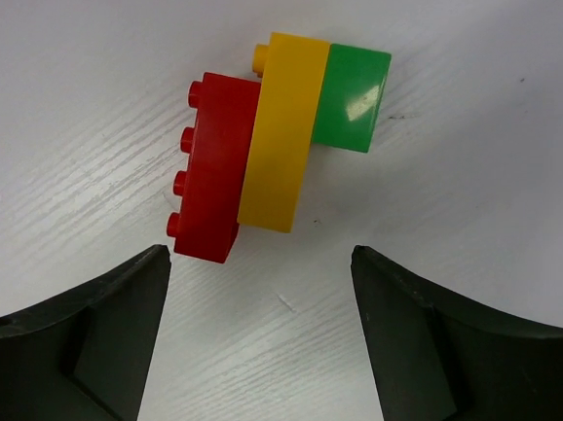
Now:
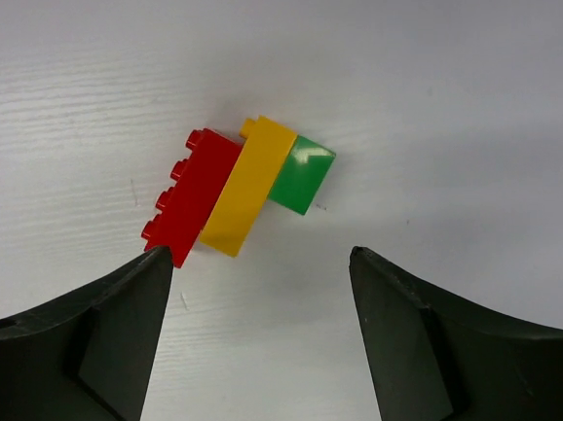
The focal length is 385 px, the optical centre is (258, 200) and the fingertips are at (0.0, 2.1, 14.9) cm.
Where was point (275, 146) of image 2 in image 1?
[303, 71]
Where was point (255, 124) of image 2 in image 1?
[269, 50]
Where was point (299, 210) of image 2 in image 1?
[359, 148]
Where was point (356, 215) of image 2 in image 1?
[445, 115]
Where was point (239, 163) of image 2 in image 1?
[260, 110]
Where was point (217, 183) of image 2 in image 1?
[241, 142]
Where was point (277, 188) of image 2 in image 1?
[321, 127]
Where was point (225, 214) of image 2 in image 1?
[259, 182]
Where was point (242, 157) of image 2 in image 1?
[262, 101]
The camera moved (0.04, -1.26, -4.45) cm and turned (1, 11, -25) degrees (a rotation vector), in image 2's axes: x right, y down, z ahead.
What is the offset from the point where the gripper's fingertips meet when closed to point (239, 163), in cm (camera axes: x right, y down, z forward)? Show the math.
Same point in image 1: (260, 110)
Lens distortion: small
With the camera's turn undone = (260, 110) rotated by (-1, -11, 25) degrees = (225, 110)
Shift in y = 110 − 163 = -53 px
Pixels from centre = 110 − 200 = -90 px
Depth = (focal length × move down − pixels from centre × move ahead) ÷ shift = (385 × (-1.26) − (-90) × (-4.45)) ÷ (-53) = (-485.1 − 400.5) ÷ (-53) = -885.6 ÷ (-53) = 16.7 cm
Right of the camera = (x − centre x) × depth ÷ focal length = (239 − 258) × 16.7 ÷ 385 = -0.8 cm
Down from the camera = (y − centre y) × depth ÷ focal length = (163 − 200) × 16.7 ÷ 385 = -1.6 cm
Offset = (right, down, depth) − fingertips = (-0.8, -1.6, 16.7) − (0.0, 2.1, 14.9) = (-0.8, -3.7, 1.8) cm
Would the fingertips close on that exact spot? no
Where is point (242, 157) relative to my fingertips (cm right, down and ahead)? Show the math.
Same point in image 1: (262, 101)
Lens distortion: small
With the camera's turn undone = (262, 101) rotated by (-1, -11, 25) degrees = (230, 102)
Shift in y = 102 − 157 = -55 px
Pixels from centre = 102 − 200 = -98 px
Depth = (focal length × move down − pixels from centre × move ahead) ÷ shift = (385 × (-1.26) − (-98) × (-4.45)) ÷ (-55) = (-485.1 − 436.1) ÷ (-55) = -921.2 ÷ (-55) = 16.7 cm
Right of the camera = (x − centre x) × depth ÷ focal length = (242 − 258) × 16.7 ÷ 385 = -0.7 cm
Down from the camera = (y − centre y) × depth ÷ focal length = (157 − 200) × 16.7 ÷ 385 = -1.9 cm
Offset = (right, down, depth) − fingertips = (-0.7, -1.9, 16.7) − (0.0, 2.1, 14.9) = (-0.7, -4.0, 1.8) cm
Would the fingertips close on that exact spot? no
